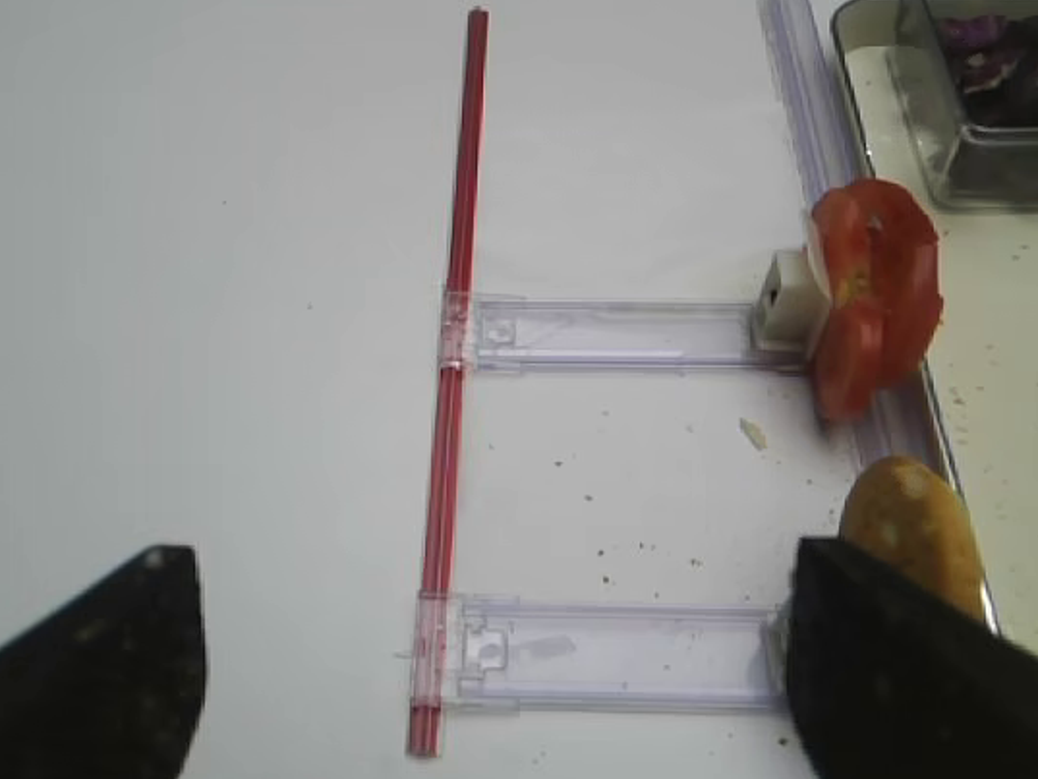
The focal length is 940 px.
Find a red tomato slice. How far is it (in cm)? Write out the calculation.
Position in the image: (851, 345)
Edge pixels: (839, 419), (855, 303)
Size in the image = sqrt((855 - 839)^2 + (419 - 303)^2) = 117 px
Real size ≈ 4.4 cm
Depth = focal length * real size / size in the image = 940 * 4.4 / 117 = 35.4 cm
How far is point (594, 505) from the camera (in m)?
0.363
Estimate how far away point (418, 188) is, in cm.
45.9
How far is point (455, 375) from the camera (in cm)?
39.8
